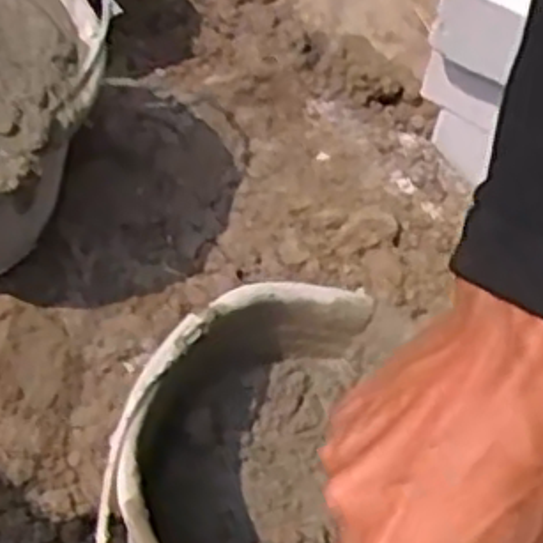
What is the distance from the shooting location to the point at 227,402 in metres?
0.766

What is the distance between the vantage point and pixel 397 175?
109.6 centimetres

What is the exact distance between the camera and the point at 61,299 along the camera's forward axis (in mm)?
902

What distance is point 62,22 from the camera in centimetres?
86.8

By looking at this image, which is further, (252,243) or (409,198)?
(409,198)

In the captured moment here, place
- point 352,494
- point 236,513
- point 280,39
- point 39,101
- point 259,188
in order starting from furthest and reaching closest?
point 280,39, point 259,188, point 39,101, point 236,513, point 352,494

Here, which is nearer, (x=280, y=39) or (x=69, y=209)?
(x=69, y=209)

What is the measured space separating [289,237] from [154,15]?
1.161 feet

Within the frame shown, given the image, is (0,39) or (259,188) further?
(259,188)

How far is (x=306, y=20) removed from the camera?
128.2 centimetres

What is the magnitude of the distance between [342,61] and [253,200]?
321 millimetres

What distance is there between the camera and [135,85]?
1059 millimetres

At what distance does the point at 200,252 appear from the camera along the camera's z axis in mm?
962

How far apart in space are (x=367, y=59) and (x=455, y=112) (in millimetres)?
201

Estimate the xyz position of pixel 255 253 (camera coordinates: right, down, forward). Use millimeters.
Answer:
(-16, -17, 977)

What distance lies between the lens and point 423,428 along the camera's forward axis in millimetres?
337

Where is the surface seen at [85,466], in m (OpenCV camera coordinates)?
(-0.156, 0.163, 0.836)

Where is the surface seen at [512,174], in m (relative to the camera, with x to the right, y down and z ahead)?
(0.079, -0.032, 0.336)

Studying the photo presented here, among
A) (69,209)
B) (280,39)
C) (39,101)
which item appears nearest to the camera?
(39,101)

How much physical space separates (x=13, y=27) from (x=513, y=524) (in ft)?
2.266

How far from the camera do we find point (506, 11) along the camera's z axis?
3.139 feet

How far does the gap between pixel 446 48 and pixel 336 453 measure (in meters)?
0.736

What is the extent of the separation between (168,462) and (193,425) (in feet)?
0.132
